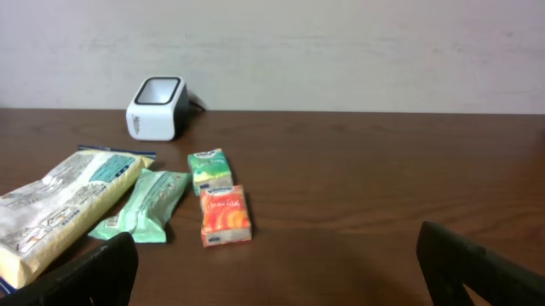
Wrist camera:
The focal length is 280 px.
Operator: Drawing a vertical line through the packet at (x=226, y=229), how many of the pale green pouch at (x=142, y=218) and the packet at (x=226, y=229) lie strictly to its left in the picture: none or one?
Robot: one
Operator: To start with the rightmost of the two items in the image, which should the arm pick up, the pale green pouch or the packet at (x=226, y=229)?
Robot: the packet
